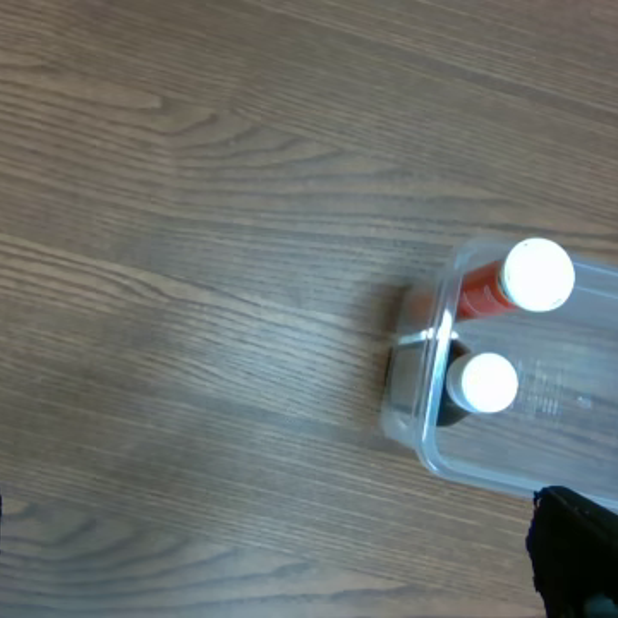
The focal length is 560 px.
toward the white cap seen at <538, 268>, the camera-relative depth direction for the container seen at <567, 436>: closer
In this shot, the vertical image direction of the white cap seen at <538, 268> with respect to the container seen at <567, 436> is up.
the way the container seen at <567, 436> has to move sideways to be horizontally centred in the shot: left.
